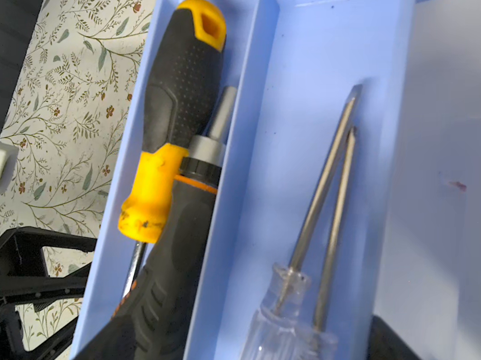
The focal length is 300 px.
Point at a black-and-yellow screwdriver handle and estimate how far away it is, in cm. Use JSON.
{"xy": [185, 100], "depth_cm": 13.4}
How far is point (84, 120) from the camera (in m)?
0.45
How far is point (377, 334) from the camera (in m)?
0.08
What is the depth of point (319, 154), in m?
0.13
